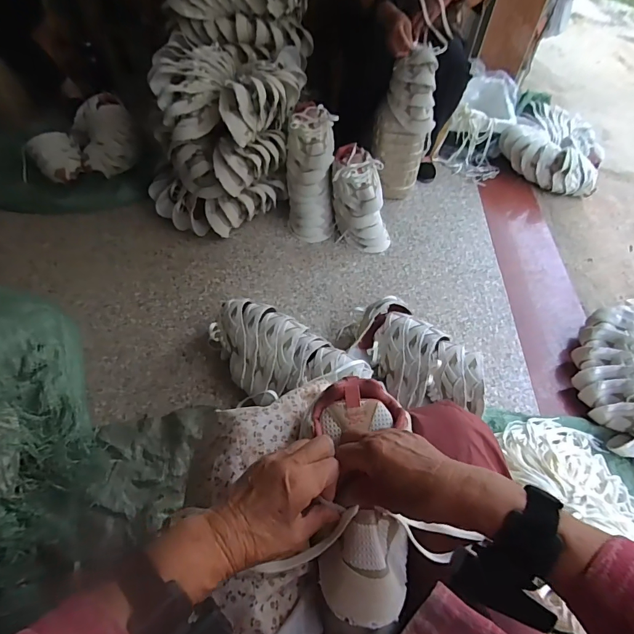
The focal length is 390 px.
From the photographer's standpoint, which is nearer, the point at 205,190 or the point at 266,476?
the point at 266,476

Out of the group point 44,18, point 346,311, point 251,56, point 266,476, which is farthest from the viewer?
point 44,18

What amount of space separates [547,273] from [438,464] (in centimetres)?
114.9

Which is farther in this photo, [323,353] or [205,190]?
[205,190]

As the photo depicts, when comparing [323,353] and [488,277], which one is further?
[488,277]

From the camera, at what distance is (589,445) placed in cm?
87.1

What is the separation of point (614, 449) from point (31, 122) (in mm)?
2252

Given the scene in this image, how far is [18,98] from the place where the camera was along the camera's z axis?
1.560 meters

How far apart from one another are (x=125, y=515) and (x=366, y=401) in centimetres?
59.6

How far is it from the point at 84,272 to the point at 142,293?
202 mm

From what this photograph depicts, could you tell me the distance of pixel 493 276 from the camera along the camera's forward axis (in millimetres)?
1226

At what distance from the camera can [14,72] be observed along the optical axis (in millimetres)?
1533

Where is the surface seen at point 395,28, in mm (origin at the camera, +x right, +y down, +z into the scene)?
(233, -856, 1172)

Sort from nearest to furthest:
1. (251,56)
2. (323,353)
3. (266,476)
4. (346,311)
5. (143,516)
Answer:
1. (266,476)
2. (143,516)
3. (323,353)
4. (346,311)
5. (251,56)

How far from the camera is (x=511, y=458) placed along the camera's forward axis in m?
0.796

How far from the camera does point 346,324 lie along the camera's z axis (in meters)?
1.076

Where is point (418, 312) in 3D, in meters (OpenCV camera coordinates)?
(0.289, -0.013, 1.128)

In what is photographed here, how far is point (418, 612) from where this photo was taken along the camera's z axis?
338mm

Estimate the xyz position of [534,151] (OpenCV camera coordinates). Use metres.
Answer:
(0.835, -0.637, 1.516)

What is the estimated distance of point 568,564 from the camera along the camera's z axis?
0.258 meters

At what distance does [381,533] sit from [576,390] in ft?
2.698

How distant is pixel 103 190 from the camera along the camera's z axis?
137.5cm

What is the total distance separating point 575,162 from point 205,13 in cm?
143.8
